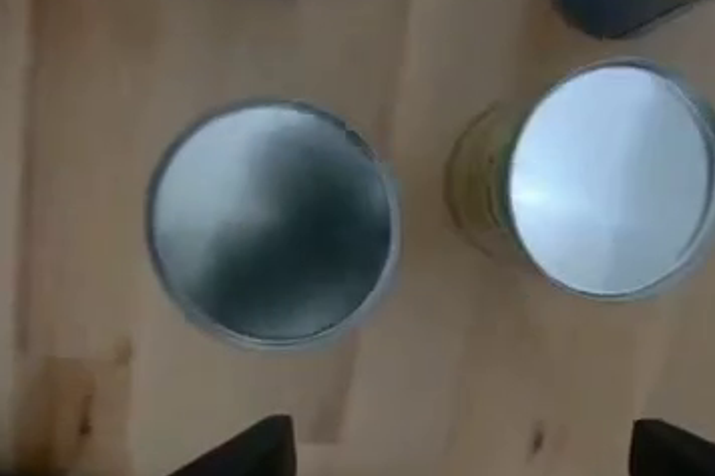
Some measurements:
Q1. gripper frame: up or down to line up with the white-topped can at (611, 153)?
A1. up

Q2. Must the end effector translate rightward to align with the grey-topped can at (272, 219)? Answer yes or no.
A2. no

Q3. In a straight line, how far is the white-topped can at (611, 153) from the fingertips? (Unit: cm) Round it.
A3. 11 cm

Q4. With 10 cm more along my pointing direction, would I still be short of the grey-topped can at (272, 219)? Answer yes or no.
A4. no

